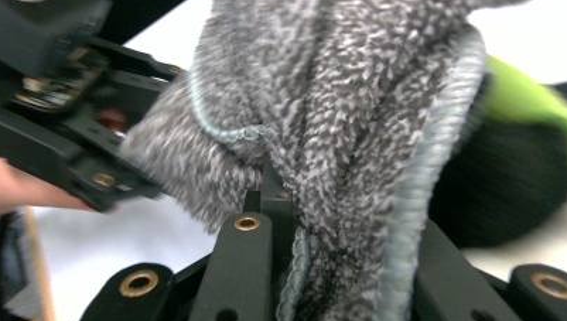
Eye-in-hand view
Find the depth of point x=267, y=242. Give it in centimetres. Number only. 7
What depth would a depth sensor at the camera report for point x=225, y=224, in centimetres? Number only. 7
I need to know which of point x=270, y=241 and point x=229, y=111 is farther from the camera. point x=229, y=111
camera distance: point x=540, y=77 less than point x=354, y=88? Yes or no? no
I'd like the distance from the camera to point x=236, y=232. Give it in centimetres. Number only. 7
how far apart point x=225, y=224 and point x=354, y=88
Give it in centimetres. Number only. 4
